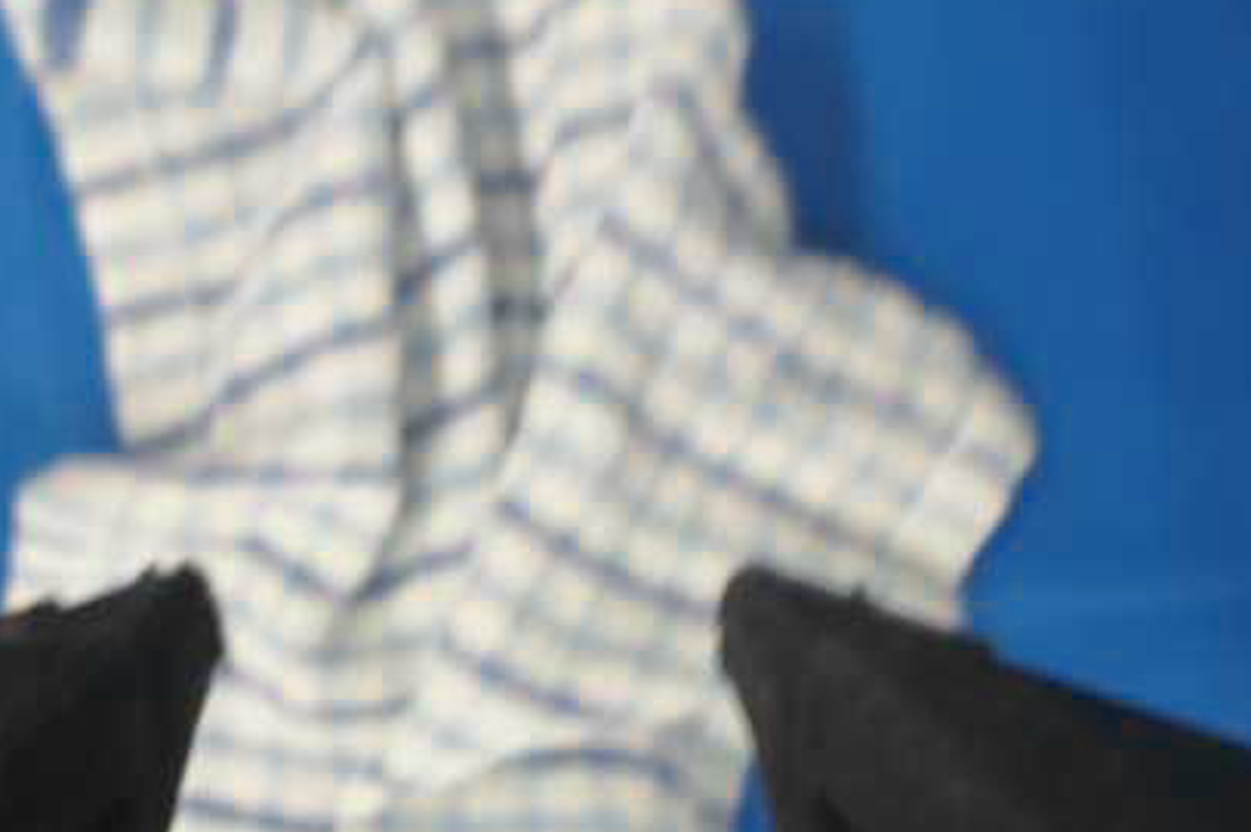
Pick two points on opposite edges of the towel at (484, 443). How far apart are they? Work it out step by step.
Physical size ≈ 17.4 cm
Edge pixels: (119, 449), (1031, 436)
Size in the image = sqrt((1031 - 119)^2 + (449 - 436)^2) = 912 px
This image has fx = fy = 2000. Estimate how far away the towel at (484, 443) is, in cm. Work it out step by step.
Depth = focal length * physical size / size in the image = 2000 * 17.4 / 912 = 38.2 cm
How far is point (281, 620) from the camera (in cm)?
36.7
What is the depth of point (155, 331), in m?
0.370
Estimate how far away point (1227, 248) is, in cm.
39.6
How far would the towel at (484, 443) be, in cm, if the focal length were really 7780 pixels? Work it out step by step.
Depth = focal length * physical size / size in the image = 7780 * 17.4 / 912 = 148.4 cm
